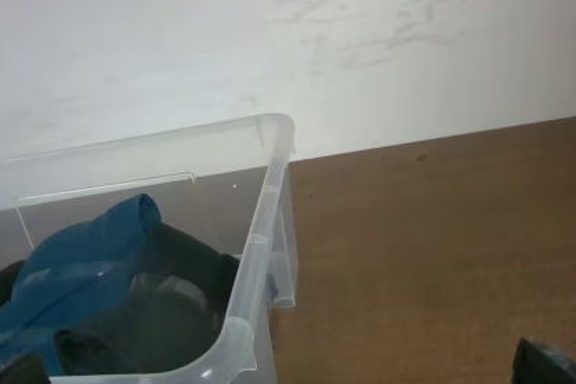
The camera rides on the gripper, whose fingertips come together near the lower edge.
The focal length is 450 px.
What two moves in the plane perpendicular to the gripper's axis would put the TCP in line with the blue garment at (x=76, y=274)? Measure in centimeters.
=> Left by 14.1 centimeters, down by 11.4 centimeters
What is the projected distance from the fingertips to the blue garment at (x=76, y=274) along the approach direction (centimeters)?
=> 21.5 centimeters
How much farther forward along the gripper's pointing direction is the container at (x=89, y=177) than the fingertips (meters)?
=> 0.325 meters
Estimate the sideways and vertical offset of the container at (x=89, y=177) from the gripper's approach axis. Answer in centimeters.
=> Left by 16.5 centimeters, down by 7.7 centimeters
